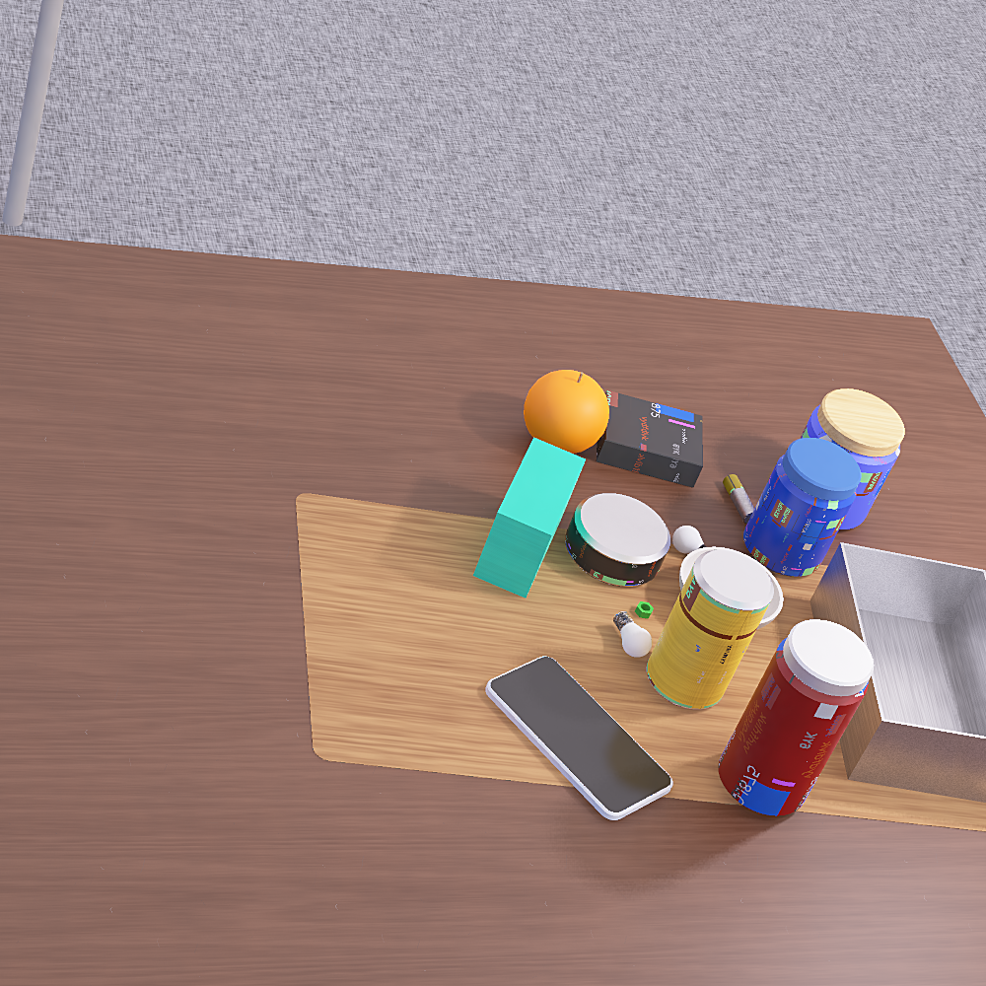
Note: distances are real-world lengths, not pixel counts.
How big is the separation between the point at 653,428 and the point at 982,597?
1.069ft

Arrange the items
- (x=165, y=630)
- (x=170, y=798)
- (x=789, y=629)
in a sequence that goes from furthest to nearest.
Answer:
(x=789, y=629) → (x=165, y=630) → (x=170, y=798)

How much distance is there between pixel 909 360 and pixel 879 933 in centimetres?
76.5

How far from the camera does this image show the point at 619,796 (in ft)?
5.66

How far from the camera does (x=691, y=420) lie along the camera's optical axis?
207.5 centimetres

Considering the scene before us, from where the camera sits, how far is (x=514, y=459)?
2.00 m

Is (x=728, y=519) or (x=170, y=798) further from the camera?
(x=728, y=519)

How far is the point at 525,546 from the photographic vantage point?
1841mm

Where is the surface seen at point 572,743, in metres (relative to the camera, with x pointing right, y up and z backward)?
(0.061, -0.192, -1.751)

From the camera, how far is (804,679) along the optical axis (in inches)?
66.00

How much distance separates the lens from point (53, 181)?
3322 millimetres

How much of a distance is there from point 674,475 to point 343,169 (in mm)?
1651

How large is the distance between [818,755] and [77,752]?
1.798 ft

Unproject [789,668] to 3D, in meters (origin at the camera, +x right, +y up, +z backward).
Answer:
(0.218, -0.129, -1.685)

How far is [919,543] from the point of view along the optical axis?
208.1 centimetres

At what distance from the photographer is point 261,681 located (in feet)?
5.64

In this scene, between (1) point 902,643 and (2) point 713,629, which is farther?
(1) point 902,643
